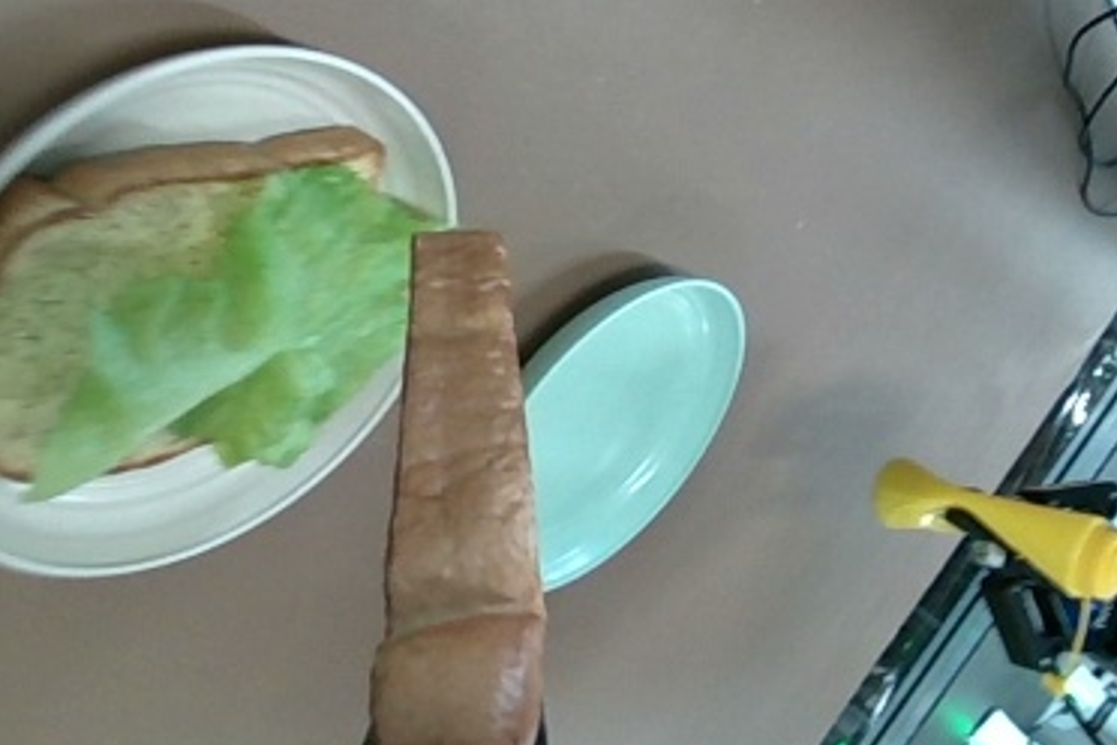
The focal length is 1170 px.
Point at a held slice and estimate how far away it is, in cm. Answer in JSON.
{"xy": [460, 488], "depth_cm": 14.8}
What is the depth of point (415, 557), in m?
0.138
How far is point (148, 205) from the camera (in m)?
0.342
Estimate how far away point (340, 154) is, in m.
0.388
